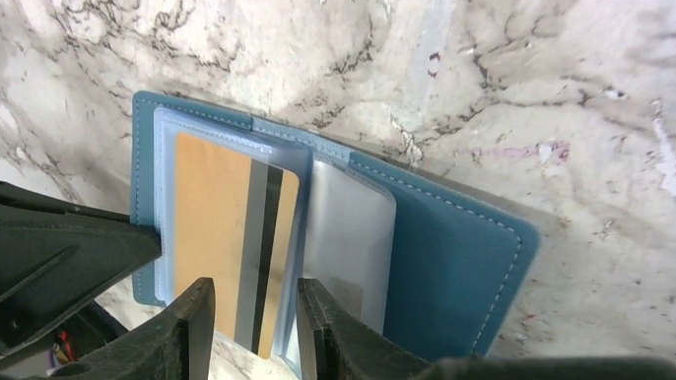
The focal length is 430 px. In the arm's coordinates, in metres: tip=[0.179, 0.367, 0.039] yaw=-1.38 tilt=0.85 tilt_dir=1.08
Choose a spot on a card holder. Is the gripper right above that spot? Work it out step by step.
Card holder: at (462, 245)
Going straight down, the gripper lands at: (277, 275)
Error right in the picture ≈ 0.060 m
Error up in the picture ≈ 0.025 m
Picture right, in the arm's axes = (cos(yaw), sin(yaw)) = (cos(-1.38), sin(-1.38)) = (0.190, -0.982)
Picture up, in the arm's axes = (-sin(yaw), cos(yaw)) = (0.982, 0.190)
Move = error right × picture right + error up × picture up = 0.060 × (0.190, -0.982) + 0.025 × (0.982, 0.190) = (0.036, -0.054) m
Goal = tip + move = (0.179, 0.367) + (0.036, -0.054) = (0.215, 0.313) m
Length of the move = √(0.036² + (-0.054)²) = 0.065 m
Lined up (within 0.02 m)? 0.065 ≥ 0.02, so no
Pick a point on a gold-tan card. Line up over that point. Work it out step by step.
Gold-tan card: at (236, 192)
Going straight down, the gripper lands at: (277, 275)
Error right in the picture ≈ -0.016 m
Error up in the picture ≈ 0.030 m
Picture right, in the arm's axes = (cos(yaw), sin(yaw)) = (cos(-1.38), sin(-1.38)) = (0.190, -0.982)
Picture up, in the arm's axes = (-sin(yaw), cos(yaw)) = (0.982, 0.190)
Move = error right × picture right + error up × picture up = -0.016 × (0.190, -0.982) + 0.030 × (0.982, 0.190) = (0.026, 0.021) m
Goal = tip + move = (0.179, 0.367) + (0.026, 0.021) = (0.205, 0.388) m
Length of the move = √(0.026² + 0.021²) = 0.033 m
Lined up before the move (within 0.02 m)? 0.033 ≥ 0.02, so no
